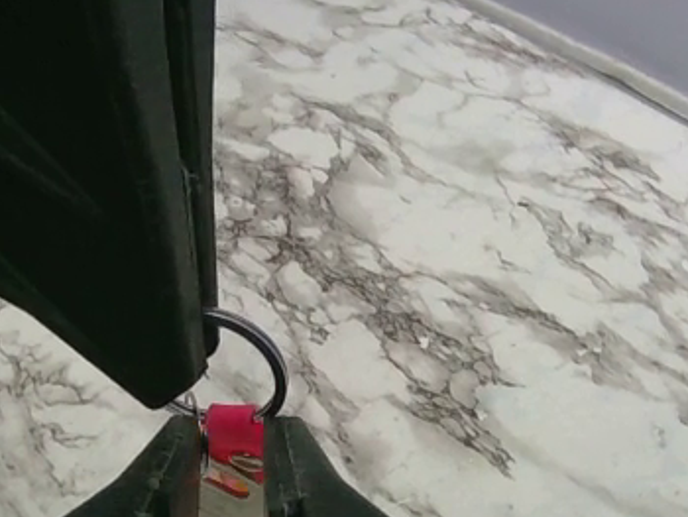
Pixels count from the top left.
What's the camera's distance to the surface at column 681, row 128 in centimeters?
Maybe 61.1 cm.
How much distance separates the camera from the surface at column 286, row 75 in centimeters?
Looks like 64.8 cm.
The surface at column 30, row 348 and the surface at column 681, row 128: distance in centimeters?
Estimated: 48.9 cm.
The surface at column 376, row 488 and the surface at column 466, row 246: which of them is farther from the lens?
The surface at column 466, row 246 is further away.
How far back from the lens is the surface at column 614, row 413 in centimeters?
That's 40.7 cm.
